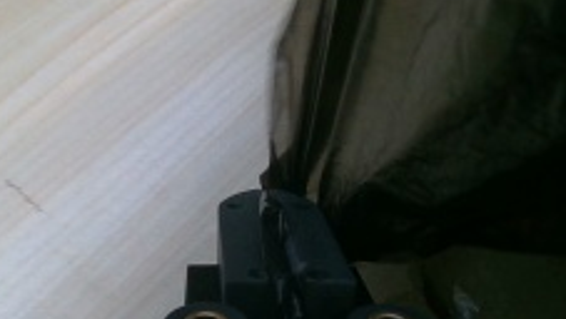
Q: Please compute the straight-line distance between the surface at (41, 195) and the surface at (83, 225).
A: Approximately 2 cm.
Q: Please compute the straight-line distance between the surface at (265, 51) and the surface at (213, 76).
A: Approximately 3 cm.
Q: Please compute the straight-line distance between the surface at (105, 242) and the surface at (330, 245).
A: Approximately 12 cm.
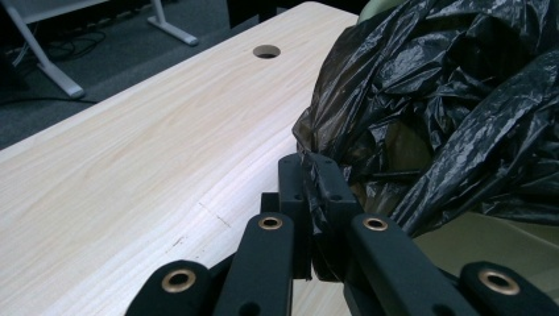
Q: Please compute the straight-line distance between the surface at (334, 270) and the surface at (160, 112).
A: Approximately 38 cm.
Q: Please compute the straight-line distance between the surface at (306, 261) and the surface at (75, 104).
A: Approximately 174 cm.
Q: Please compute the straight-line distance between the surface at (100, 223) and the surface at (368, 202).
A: Approximately 28 cm.
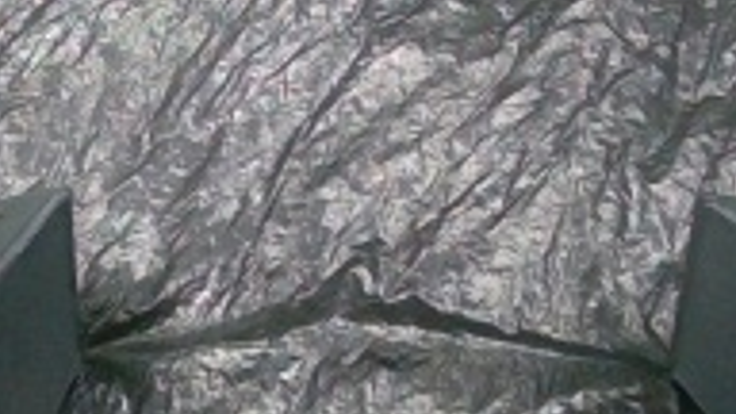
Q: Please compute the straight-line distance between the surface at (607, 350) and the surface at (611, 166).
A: Approximately 4 cm.
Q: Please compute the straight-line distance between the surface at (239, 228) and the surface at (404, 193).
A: Approximately 3 cm.
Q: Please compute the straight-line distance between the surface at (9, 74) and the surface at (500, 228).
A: Approximately 9 cm.
